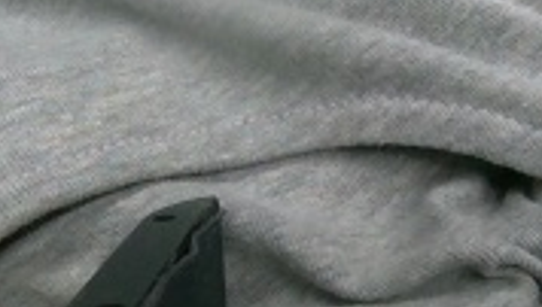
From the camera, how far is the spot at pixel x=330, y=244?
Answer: ~9.5 centimetres
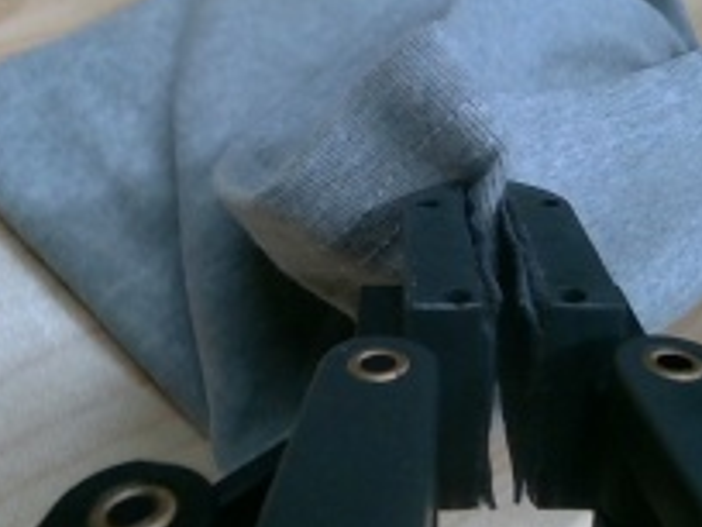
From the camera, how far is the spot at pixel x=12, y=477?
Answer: ~15.5 centimetres
